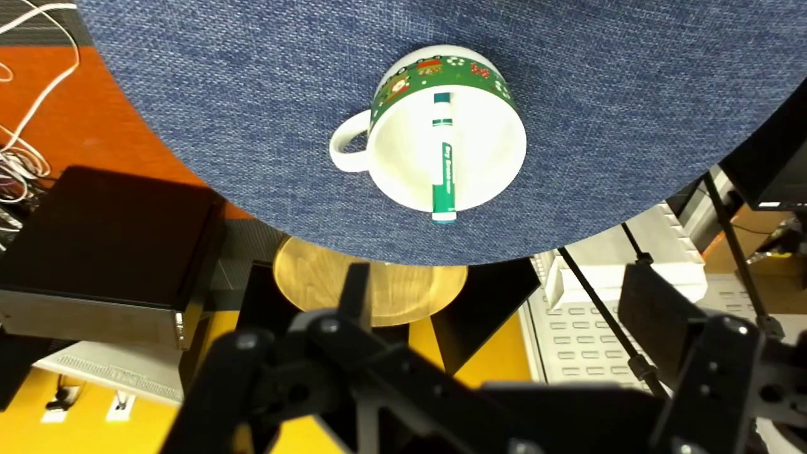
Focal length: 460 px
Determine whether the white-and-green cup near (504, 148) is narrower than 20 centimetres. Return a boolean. true
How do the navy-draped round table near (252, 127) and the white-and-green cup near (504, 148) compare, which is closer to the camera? That's the white-and-green cup.
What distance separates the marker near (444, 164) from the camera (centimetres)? It's roughly 37.3 centimetres from the lens.
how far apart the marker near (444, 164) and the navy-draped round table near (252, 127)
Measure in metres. Around 0.186 metres.
